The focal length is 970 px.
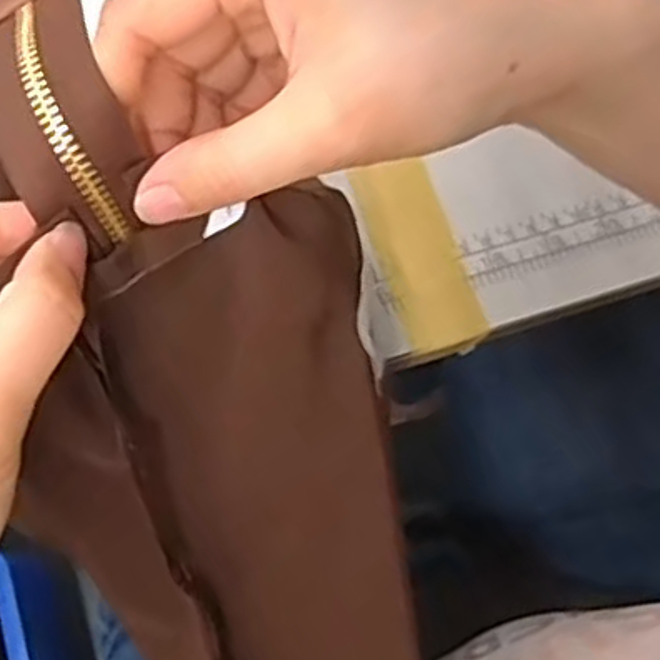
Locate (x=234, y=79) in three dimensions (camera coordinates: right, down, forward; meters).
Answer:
(-0.026, -0.068, 0.259)

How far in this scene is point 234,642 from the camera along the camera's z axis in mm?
297

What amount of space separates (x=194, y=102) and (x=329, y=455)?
0.354ft

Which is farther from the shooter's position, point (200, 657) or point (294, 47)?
point (200, 657)

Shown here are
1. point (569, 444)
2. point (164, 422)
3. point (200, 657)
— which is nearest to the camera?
point (164, 422)

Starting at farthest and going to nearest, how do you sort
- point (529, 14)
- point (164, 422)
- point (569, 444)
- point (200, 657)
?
1. point (569, 444)
2. point (200, 657)
3. point (164, 422)
4. point (529, 14)

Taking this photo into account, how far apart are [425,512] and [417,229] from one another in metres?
0.23

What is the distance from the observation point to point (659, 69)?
0.23 metres

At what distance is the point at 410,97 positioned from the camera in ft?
0.71

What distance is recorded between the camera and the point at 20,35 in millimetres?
237

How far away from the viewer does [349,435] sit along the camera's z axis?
0.28m

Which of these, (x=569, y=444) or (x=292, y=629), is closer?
(x=292, y=629)

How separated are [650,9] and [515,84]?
1.57 inches

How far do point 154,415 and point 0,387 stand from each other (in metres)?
0.06

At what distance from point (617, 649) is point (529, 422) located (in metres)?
0.28

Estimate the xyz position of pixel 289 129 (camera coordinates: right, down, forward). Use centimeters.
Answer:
(-0.9, -4.5, 21.7)

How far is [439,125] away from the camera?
22.2cm

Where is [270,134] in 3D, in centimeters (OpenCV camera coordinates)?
(-1.3, -4.5, 21.9)

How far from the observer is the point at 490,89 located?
220 mm

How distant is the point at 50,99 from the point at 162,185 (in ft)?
0.11

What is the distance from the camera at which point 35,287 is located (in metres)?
0.22

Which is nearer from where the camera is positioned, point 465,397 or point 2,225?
point 2,225

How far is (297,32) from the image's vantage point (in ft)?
0.72
